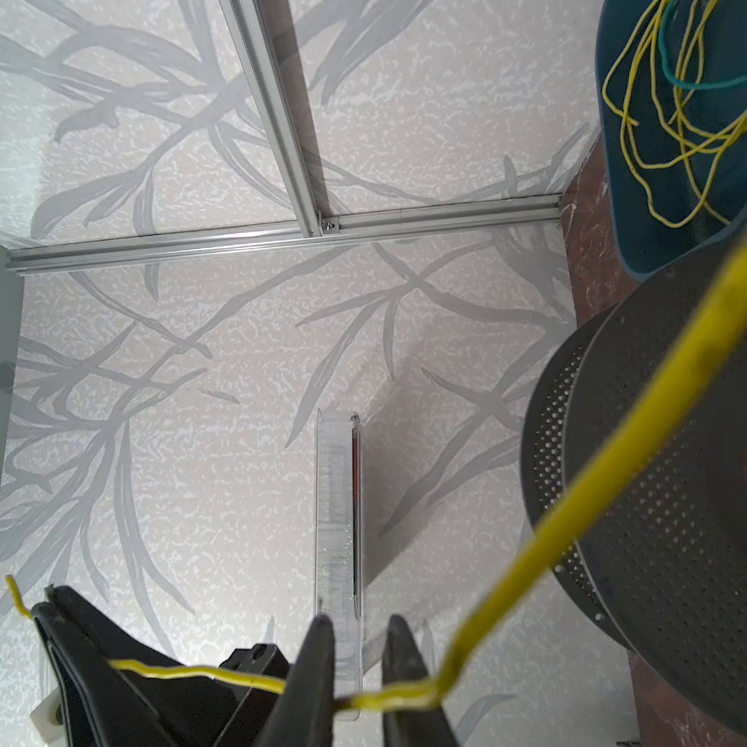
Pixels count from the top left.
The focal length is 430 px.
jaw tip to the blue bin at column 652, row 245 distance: 40.3 centimeters.
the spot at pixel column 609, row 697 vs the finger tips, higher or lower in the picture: Lower.
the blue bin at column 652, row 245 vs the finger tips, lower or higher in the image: Higher.
